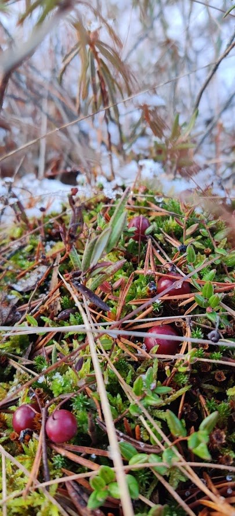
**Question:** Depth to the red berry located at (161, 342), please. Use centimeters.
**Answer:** 17.0 cm.

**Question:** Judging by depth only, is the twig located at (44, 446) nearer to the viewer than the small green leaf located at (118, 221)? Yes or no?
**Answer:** Yes.

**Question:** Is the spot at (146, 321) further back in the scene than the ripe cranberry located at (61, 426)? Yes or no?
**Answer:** Yes.

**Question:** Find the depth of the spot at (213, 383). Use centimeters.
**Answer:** 16.6 cm.

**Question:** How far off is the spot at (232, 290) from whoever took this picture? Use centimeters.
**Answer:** 18.7 cm.

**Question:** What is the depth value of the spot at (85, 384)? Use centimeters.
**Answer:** 16.1 cm.

